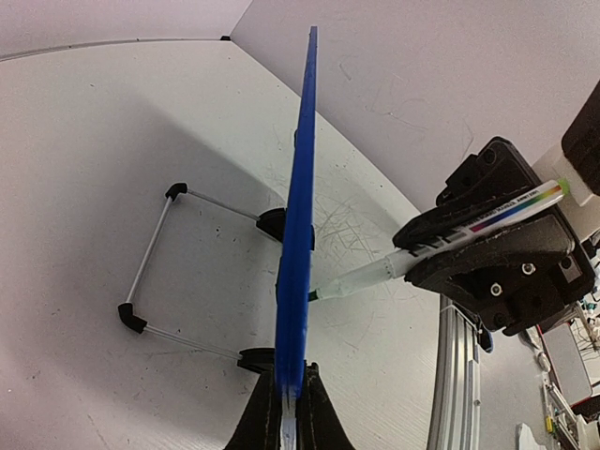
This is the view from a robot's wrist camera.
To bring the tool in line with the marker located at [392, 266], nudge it right.
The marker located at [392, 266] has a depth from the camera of 11.7 centimetres.
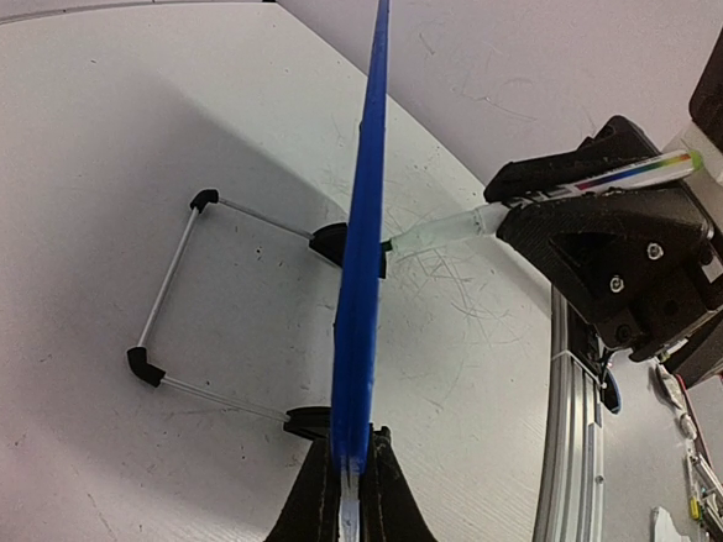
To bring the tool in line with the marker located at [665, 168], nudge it right.
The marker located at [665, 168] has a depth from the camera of 12.7 centimetres.
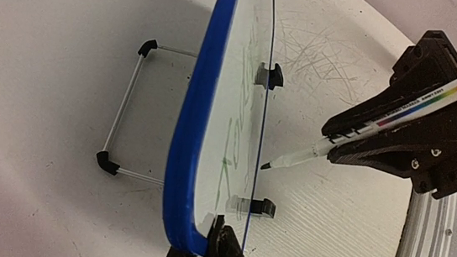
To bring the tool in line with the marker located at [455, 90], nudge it right.
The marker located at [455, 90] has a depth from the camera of 11.2 centimetres.
